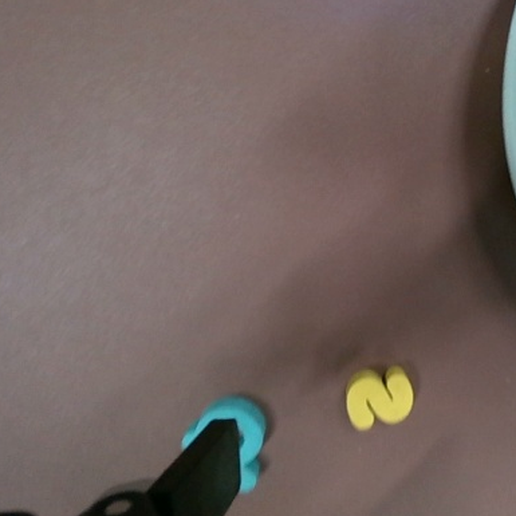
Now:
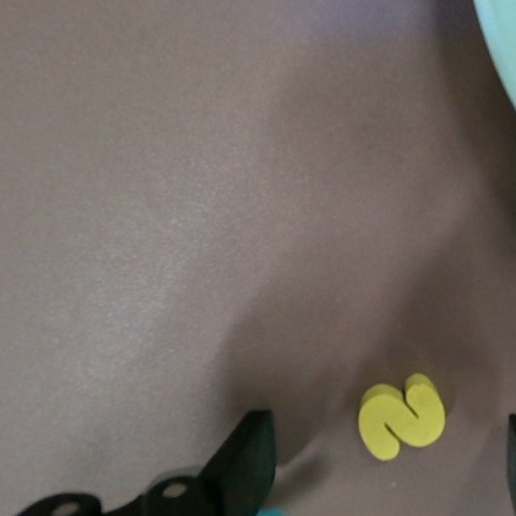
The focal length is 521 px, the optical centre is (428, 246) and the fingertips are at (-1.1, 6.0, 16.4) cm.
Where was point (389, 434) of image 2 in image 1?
[368, 408]
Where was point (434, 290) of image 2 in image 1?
[416, 299]
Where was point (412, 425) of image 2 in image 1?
[386, 405]
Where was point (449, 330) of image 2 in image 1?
[426, 335]
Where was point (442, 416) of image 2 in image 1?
[411, 401]
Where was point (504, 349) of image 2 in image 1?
[463, 357]
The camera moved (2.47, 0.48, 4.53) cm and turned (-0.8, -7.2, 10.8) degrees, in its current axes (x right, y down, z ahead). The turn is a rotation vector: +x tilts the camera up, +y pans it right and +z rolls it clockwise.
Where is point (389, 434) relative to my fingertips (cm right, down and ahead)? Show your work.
Match in image 1: (368, 408)
Lens distortion: small
Corrected for the turn = (368, 408) rotated by (0.8, 7.2, -10.8) degrees = (464, 402)
Disparity in x = 464 - 389 = 75 px
Pixels from centre = 464 - 428 = 36 px
Depth = (focal length * move right - pixels from centre * move ahead) / disparity = (521 * 2.47 - 36 * 4.53) / 75 = (1286.87 - 163.08) / 75 = 1123.79 / 75 = 15.0 cm
Right of the camera = (x - centre x) * depth / focal length = (389 - 428) * 15.0 / 521 = -1.1 cm
Down from the camera = (y - centre y) * depth / focal length = (434 - 246) * 15.0 / 521 = 5.4 cm
From the fingertips = (right, down, depth) - fingertips = (-1.1, 5.4, 15.0) - (-1.1, 6.0, 16.4) = (0.0, -0.6, -1.4) cm
Would the fingertips close on that exact spot? yes
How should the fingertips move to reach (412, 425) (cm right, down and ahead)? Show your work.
Match in image 1: (386, 405)
Lens distortion: small
Corrected for the turn = (386, 405) rotated by (0.8, 7.2, -10.8) degrees = (481, 396)
Disparity in x = 481 - 412 = 69 px
Pixels from centre = 481 - 428 = 53 px
Depth = (focal length * move right - pixels from centre * move ahead) / disparity = (521 * 2.47 - 53 * 4.53) / 69 = (1286.87 - 240.09) / 69 = 1046.78 / 69 = 15.2 cm
Right of the camera = (x - centre x) * depth / focal length = (412 - 428) * 15.2 / 521 = -0.5 cm
Down from the camera = (y - centre y) * depth / focal length = (425 - 246) * 15.2 / 521 = 5.2 cm
From the fingertips = (right, down, depth) - fingertips = (-0.5, 5.2, 15.2) - (-1.1, 6.0, 16.4) = (0.6, -0.8, -1.2) cm
Would the fingertips close on that exact spot? yes
